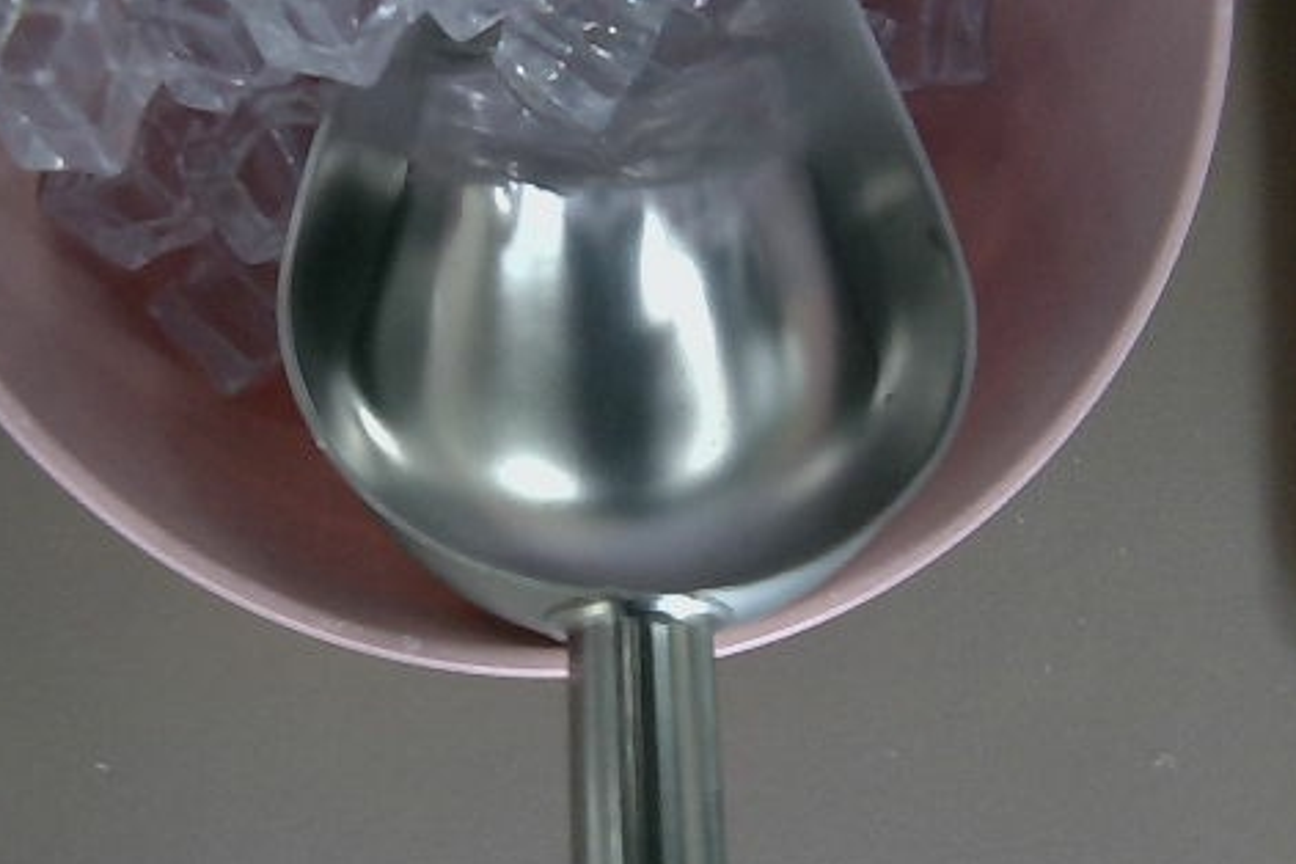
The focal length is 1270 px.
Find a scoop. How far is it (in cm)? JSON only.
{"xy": [634, 405], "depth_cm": 14.8}
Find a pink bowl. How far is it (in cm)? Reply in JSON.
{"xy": [1068, 160], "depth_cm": 21.1}
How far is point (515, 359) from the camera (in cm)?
15.2
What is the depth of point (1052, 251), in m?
0.207
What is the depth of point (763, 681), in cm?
28.9
